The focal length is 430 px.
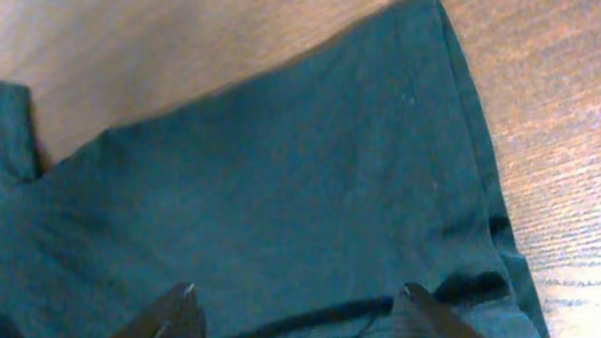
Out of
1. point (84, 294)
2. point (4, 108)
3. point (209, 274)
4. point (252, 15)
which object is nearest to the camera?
point (252, 15)

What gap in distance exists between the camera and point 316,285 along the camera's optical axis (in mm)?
287

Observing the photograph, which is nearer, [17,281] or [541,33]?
[541,33]

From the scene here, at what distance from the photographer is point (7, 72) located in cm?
39.9

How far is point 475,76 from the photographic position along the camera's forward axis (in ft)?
0.805

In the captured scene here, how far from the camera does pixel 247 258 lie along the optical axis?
0.307 meters

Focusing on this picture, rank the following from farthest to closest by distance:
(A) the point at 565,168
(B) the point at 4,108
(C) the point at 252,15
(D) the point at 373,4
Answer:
(B) the point at 4,108
(C) the point at 252,15
(D) the point at 373,4
(A) the point at 565,168

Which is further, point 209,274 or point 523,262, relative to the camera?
point 209,274

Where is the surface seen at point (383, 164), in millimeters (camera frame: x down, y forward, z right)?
(-3, 266, 51)

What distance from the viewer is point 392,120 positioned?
0.263 metres

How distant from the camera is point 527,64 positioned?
0.771ft

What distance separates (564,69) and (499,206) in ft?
0.267

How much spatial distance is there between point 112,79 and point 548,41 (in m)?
0.311

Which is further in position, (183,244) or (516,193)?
(183,244)

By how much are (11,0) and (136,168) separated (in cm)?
21.9

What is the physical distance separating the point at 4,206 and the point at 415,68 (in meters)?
0.391

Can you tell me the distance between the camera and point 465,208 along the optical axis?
249 millimetres

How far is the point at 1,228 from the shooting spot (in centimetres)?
40.8

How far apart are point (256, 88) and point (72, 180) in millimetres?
192

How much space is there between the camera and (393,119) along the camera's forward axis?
26.2 centimetres

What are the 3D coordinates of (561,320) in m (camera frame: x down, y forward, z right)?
(0.081, 0.235, 0.139)

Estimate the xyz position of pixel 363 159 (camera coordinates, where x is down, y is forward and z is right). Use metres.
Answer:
(-0.006, 0.271, 0.039)

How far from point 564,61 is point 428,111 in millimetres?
74
